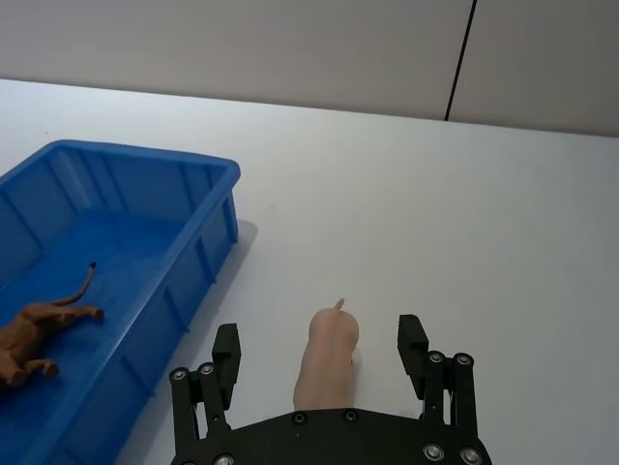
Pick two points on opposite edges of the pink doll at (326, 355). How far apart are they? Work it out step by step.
Actual size ≈ 2.7 cm
Edges: (304, 353), (352, 358)
Size in the image = √((352 - 304)² + (358 - 353)²) = 48 px
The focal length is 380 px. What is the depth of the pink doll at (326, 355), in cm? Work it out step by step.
Depth = focal length × actual size / size in the image = 380 × 2.7 / 48 = 21.4 cm
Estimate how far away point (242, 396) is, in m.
0.239
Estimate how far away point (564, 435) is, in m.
0.221
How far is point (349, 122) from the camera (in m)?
0.479
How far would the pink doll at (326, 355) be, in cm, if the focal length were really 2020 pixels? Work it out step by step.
Depth = focal length × actual size / size in the image = 2020 × 2.7 / 48 = 113.6 cm
